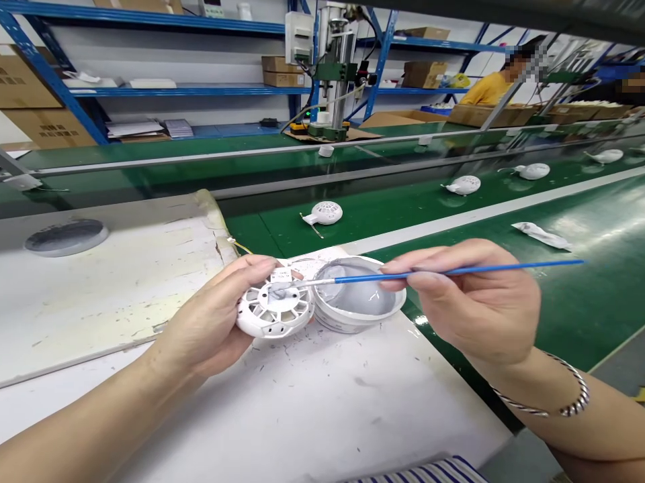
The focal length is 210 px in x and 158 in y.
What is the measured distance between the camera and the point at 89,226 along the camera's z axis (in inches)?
13.47

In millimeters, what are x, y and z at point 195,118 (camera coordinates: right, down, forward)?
(-1217, -1561, 1937)

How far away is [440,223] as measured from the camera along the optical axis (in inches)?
18.94

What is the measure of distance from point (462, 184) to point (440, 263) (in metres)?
0.61

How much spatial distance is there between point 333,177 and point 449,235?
0.39 metres

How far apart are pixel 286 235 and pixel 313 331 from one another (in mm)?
239

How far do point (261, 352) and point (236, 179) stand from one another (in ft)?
6.83

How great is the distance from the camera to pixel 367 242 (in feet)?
1.37

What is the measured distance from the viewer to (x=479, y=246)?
0.402ft

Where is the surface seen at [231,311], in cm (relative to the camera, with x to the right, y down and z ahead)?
(-6.0, 6.2, 13.5)

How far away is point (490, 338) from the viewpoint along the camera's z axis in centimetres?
12.2

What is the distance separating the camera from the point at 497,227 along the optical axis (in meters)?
0.49

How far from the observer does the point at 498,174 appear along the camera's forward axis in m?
0.79

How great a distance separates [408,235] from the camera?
44.2cm

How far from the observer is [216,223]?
37.6cm

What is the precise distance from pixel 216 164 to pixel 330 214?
186.8 centimetres

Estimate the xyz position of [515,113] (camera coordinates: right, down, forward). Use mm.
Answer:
(1098, -974, 1277)
